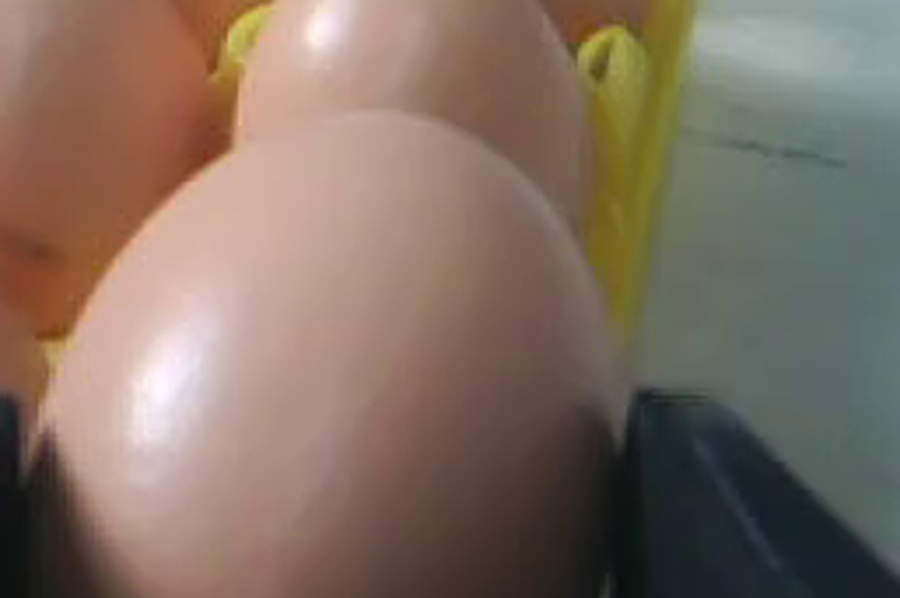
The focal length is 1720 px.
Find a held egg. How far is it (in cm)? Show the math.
Position in the image: (309, 340)
Endpoints: (44, 491), (604, 511)
Span in pixels = √((604 - 44)² + (511 - 491)²) = 560 px
Real span ≈ 3.7 cm
Distance from the camera = focal length · real span / span in pixels = 1720 · 3.7 / 560 = 11.4 cm
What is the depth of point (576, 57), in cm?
21.6
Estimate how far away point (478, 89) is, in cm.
18.4
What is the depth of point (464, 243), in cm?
11.7
